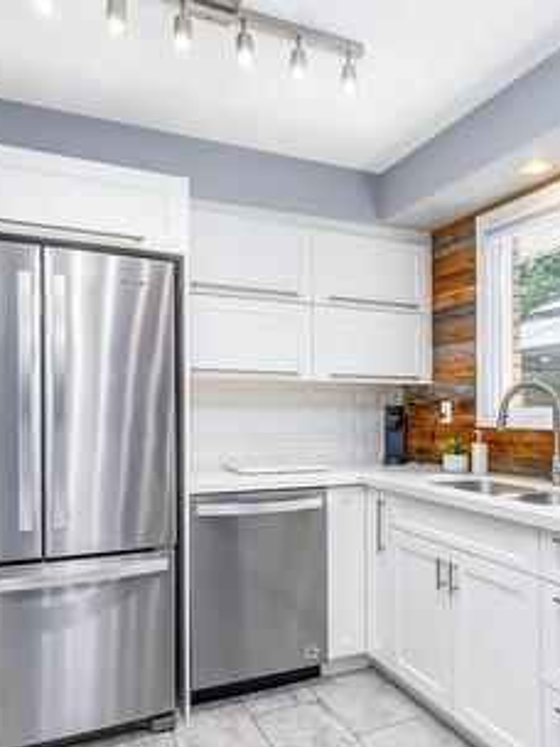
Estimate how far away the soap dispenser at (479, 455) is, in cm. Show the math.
Opposite edges: (479, 430), (479, 476)
Actual span: about 22.3 cm
Apparent span = 476 - 430 = 46 px
Focal length: about 600 px
Distance from the camera = focal length * actual span / apparent span = 600 * 22.3 / 46 = 290.9 cm
